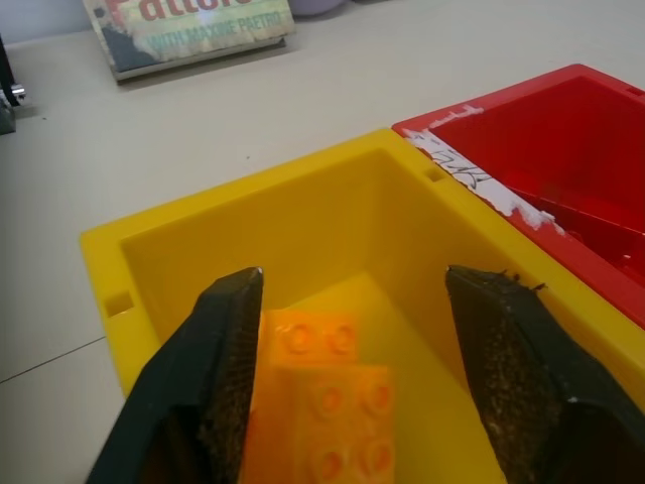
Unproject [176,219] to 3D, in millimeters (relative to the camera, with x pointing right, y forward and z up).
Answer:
(-47, 127, 8)

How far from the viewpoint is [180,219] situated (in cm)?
12.8

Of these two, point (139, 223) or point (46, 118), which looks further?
point (46, 118)

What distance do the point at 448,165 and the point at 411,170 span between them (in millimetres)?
14

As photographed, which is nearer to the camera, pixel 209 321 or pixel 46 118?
pixel 209 321

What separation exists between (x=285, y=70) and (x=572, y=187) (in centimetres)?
26.5

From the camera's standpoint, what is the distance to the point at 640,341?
9.5cm

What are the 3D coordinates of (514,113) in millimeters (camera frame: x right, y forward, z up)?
(87, 179, 59)

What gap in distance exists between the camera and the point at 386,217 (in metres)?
0.165

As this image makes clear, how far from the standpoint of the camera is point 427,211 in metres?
0.140

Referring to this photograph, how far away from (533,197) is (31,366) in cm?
25.1

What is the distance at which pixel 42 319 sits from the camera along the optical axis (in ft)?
0.626

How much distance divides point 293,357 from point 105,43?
0.322m

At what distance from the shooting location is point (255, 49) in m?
0.399

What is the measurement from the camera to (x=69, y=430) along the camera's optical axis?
15.7cm

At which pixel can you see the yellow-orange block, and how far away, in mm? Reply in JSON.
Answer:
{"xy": [338, 413], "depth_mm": 111}

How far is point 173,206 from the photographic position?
0.430ft
